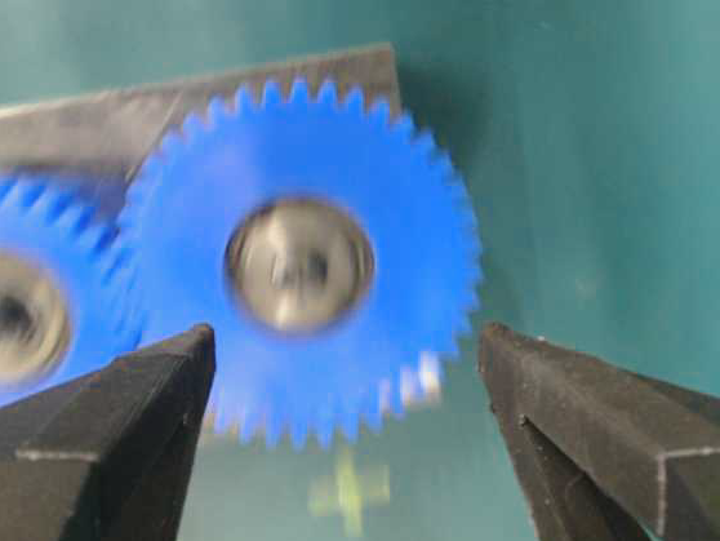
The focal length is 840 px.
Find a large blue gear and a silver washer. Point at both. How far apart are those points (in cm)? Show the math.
Large blue gear: at (245, 155), depth ≈ 18.2 cm
Silver washer: at (300, 258), depth ≈ 18.1 cm
Offset across the image ≈ 2.5 cm
Depth offset = 18.2 − 18.1 = 0.1 cm
Total distance = √(offset across the image² + depth offset²) = √(2.5² + 0.1²) = 2.5 cm
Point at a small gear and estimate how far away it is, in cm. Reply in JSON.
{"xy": [16, 300], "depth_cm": 18.7}
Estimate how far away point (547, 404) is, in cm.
12.4
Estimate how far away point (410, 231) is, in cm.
18.7
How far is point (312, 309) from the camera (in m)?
0.187
